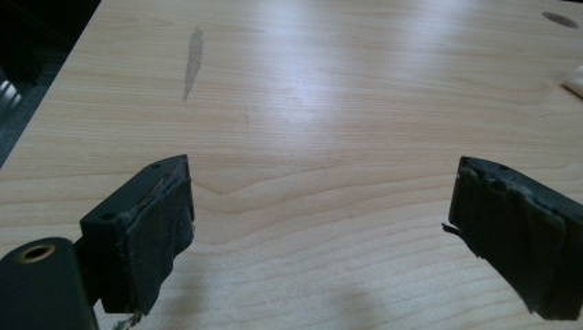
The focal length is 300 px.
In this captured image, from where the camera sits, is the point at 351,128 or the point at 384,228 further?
the point at 351,128

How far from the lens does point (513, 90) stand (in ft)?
0.817

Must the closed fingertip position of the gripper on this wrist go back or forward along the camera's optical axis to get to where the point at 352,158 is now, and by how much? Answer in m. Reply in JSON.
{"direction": "forward", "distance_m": 0.050}

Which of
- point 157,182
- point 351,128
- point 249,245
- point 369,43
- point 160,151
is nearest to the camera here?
point 157,182

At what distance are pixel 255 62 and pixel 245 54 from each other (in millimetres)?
12

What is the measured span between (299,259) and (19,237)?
10.4cm

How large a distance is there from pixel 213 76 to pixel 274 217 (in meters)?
0.109

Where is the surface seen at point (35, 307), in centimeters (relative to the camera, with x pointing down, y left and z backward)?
(2.3, 4.1, -4.7)

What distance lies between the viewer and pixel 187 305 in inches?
4.06

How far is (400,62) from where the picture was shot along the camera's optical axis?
0.247m

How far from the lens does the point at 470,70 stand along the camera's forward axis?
259 millimetres

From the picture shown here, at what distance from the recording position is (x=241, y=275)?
0.370 feet

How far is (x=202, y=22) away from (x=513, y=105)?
0.831 ft

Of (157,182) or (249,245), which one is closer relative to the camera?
(157,182)

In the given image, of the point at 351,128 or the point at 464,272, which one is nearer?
the point at 464,272

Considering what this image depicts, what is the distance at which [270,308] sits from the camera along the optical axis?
0.351 feet

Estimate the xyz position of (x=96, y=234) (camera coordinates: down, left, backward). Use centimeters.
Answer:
(1.4, 4.0, -6.0)

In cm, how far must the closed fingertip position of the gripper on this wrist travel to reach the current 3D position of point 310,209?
2.7

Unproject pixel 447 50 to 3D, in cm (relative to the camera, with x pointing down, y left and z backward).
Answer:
(-10.8, -14.7, -27.9)

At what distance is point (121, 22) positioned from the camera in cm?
21.6

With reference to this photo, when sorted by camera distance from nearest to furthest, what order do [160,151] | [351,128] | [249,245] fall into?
1. [249,245]
2. [160,151]
3. [351,128]

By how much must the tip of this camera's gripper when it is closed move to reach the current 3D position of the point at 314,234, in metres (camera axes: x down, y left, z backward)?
(0.023, 0.000, -0.016)

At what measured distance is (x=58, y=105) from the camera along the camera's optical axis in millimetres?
153

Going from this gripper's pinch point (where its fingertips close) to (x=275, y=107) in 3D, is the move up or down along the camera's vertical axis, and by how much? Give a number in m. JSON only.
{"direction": "up", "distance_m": 0.042}

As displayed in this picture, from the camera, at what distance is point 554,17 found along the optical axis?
0.415 meters

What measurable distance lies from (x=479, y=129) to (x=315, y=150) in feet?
0.401

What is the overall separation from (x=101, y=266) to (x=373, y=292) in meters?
0.095
